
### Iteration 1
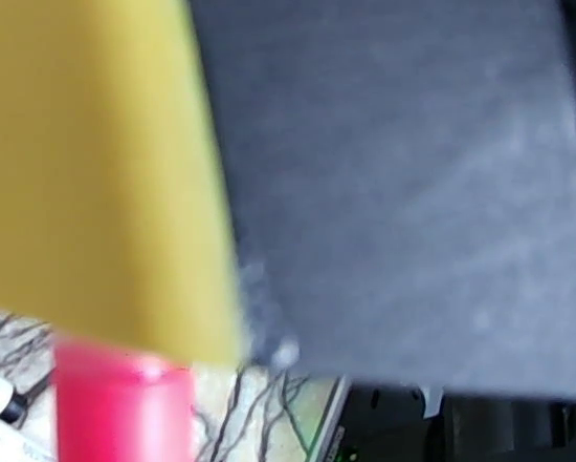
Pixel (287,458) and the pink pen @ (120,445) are 32.1 centimetres apart.

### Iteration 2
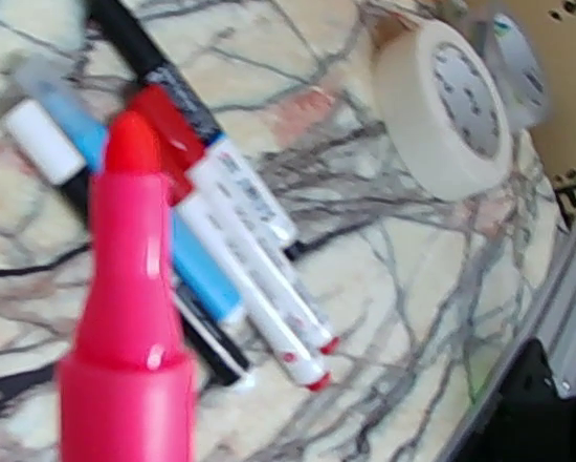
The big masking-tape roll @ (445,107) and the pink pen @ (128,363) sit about 40.6 centimetres from each other.
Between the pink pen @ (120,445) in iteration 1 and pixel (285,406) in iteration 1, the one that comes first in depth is the pink pen @ (120,445) in iteration 1.

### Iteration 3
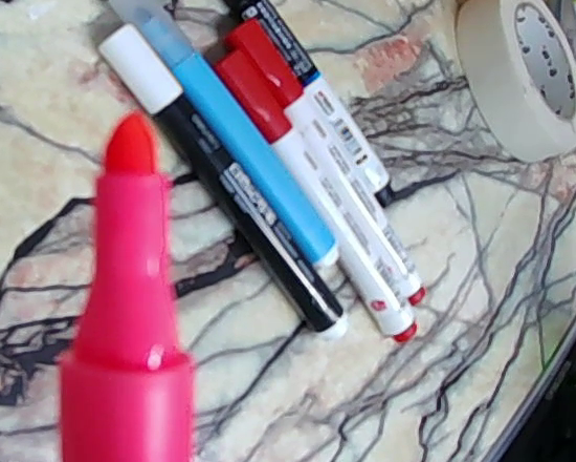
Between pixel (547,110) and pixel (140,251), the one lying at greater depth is pixel (547,110).
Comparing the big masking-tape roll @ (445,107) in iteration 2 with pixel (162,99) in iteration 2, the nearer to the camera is pixel (162,99) in iteration 2.
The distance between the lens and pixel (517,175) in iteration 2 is 56.2 centimetres.
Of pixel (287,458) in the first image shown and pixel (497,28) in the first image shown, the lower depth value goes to pixel (497,28) in the first image shown.
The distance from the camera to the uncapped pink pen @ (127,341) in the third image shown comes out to 7.0 centimetres.
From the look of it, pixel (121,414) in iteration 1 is 6.6 centimetres from the camera.
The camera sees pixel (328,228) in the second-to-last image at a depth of 36.1 centimetres.
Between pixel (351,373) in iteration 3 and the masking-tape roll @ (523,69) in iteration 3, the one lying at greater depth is the masking-tape roll @ (523,69) in iteration 3.
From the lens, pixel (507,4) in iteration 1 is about 4.6 centimetres away.
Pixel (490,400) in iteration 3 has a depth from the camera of 36.4 centimetres.
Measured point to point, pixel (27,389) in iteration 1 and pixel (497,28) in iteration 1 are 26.6 centimetres apart.
